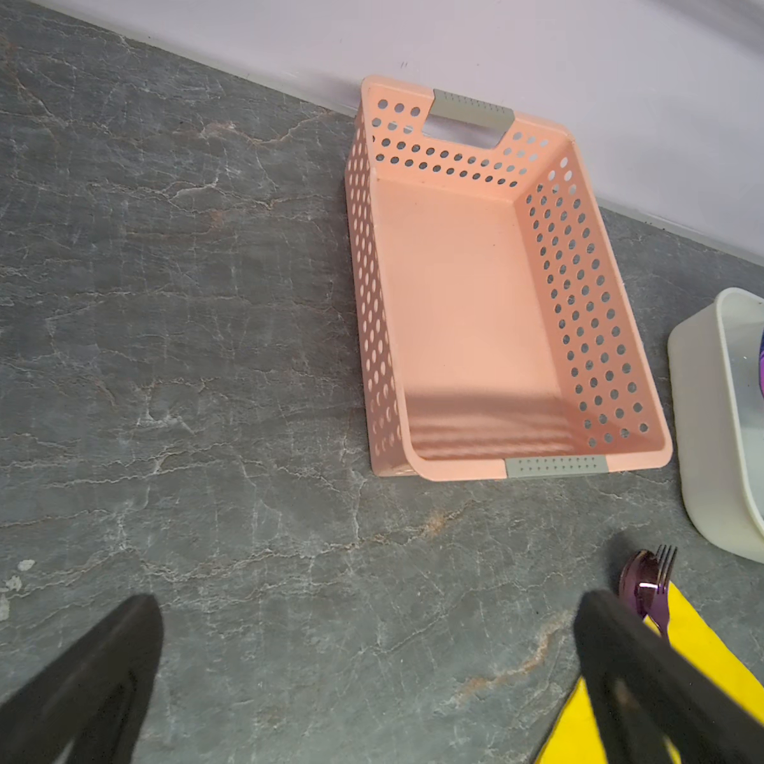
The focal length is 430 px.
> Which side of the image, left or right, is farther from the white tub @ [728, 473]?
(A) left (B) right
A
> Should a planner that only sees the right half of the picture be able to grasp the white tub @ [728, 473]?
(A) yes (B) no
A
